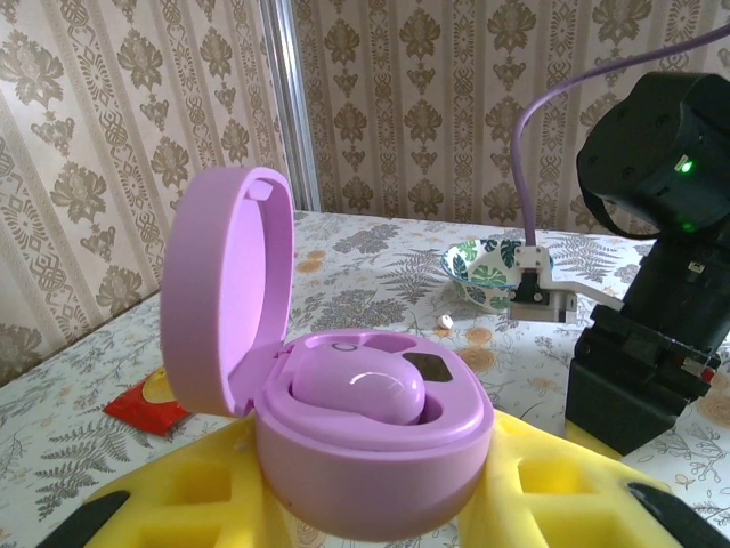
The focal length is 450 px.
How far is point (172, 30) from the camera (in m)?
0.617
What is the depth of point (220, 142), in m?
0.723
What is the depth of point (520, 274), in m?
0.313
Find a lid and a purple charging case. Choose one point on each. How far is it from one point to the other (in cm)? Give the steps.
Lid: pixel (221, 284), depth ≈ 7.1 cm
Purple charging case: pixel (372, 438), depth ≈ 6.6 cm
Offset across the image ≈ 3.3 cm
Depth offset = 7.1 − 6.6 = 0.5 cm
Straight-line distance = √(offset across the image² + depth offset²) = √(3.3² + 0.5²) = 3.3 cm
